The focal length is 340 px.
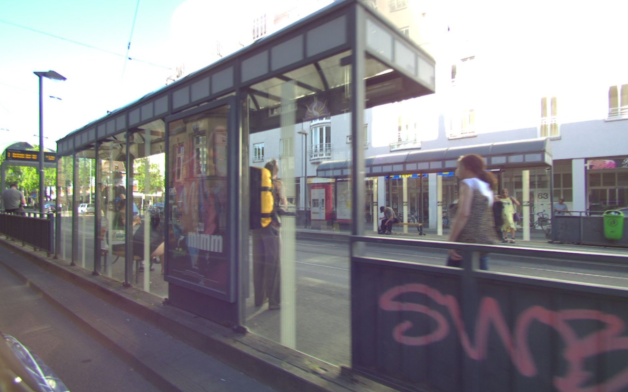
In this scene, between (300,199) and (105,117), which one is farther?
(105,117)

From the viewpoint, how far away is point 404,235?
11690mm

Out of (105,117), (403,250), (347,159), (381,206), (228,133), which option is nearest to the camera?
(347,159)

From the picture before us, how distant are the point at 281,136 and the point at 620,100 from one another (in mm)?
18288

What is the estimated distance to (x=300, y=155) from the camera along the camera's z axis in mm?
2674

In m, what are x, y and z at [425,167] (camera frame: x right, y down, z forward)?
(3.58, -0.89, 11.06)

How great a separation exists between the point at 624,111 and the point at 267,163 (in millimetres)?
17710

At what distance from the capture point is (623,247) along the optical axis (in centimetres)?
1179

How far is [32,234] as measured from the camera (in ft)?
27.9

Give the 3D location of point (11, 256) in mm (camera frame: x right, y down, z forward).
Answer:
(-7665, 1486, 8482)

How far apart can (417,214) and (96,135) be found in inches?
838

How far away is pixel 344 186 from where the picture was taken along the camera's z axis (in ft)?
7.76

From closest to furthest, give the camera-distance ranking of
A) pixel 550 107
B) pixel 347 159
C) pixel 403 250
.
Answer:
1. pixel 347 159
2. pixel 403 250
3. pixel 550 107

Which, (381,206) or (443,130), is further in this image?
(443,130)

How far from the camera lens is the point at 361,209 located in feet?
7.15

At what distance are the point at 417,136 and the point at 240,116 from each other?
1844cm

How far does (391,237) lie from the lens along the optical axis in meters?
11.3

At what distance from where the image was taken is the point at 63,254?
6880mm

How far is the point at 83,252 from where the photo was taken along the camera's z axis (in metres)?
7.57

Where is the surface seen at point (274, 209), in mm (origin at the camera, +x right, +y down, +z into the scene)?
(-416, 135, 3607)

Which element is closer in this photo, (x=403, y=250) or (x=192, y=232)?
(x=403, y=250)

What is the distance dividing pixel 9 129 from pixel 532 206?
2681cm

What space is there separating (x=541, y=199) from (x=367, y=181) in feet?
68.1
